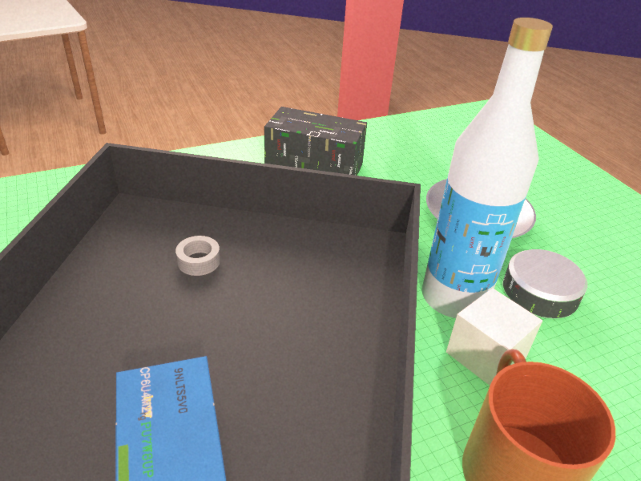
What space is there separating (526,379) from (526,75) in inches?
9.76

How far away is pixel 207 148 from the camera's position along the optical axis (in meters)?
0.85

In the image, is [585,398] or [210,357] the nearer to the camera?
[585,398]

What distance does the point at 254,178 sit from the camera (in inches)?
27.23

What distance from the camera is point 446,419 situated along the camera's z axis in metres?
0.50

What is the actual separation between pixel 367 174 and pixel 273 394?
0.41m

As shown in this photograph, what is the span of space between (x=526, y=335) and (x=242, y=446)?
0.27 metres

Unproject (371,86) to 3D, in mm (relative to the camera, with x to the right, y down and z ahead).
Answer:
(223, -677, 2418)

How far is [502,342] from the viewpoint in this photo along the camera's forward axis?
49.8 centimetres

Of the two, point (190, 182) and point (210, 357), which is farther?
point (190, 182)

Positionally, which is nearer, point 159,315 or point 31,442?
point 31,442

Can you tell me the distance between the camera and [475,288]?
56.9 centimetres

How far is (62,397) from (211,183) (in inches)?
12.44

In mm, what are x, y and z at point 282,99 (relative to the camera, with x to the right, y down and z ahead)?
(-187, -696, 2709)

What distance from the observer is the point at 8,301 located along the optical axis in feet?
1.78

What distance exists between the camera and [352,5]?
2164 millimetres

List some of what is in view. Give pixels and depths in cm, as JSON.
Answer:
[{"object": "box", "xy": [315, 141], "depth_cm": 75.7}, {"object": "can", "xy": [545, 283], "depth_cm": 59.7}, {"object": "block", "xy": [491, 333], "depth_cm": 50.6}]

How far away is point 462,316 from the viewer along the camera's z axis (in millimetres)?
521
